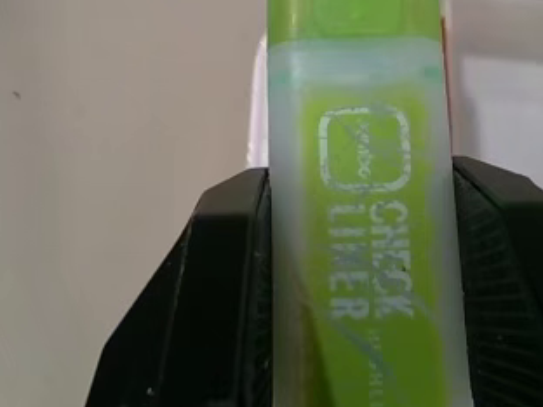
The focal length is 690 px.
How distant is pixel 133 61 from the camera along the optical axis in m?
0.16

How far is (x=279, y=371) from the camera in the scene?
8.5 centimetres

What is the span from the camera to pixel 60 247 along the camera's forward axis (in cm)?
15.1

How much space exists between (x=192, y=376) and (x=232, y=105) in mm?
103

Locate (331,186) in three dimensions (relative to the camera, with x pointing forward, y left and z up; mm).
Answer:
(87, -8, 2)

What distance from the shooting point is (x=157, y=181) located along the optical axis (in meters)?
0.15

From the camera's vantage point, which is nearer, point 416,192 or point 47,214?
point 416,192

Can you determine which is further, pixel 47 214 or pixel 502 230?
pixel 47 214

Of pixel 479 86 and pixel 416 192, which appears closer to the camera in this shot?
pixel 416 192

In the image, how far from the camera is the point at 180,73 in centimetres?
16.1

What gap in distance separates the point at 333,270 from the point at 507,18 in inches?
4.51

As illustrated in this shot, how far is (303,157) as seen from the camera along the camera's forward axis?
88mm

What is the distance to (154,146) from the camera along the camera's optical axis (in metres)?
0.16

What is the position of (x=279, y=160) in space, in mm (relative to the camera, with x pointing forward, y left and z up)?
(90, -1, 6)

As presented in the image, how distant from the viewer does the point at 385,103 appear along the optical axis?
3.47 inches

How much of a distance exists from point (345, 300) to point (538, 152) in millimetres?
98

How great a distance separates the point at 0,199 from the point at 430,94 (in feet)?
0.34
